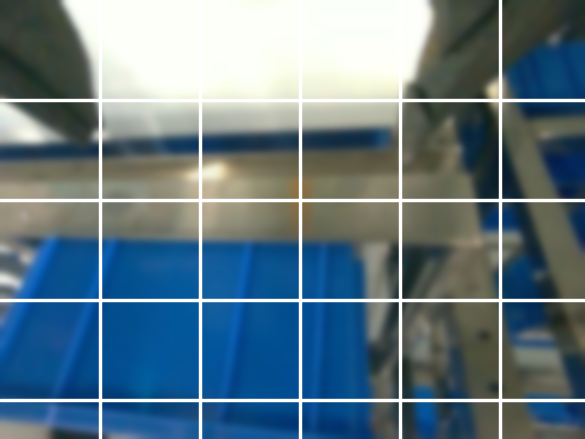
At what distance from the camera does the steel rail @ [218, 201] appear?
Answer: about 13.5 inches
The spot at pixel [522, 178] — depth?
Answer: about 17.6 inches
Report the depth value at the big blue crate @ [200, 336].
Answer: about 11.4 inches
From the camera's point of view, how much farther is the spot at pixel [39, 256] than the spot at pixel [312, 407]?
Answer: about 4.3 inches
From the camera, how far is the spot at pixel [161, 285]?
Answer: about 12.5 inches
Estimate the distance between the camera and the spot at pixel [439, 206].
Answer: about 12.1 inches
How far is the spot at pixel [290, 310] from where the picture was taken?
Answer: about 11.4 inches
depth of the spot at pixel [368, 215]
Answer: about 12.3 inches
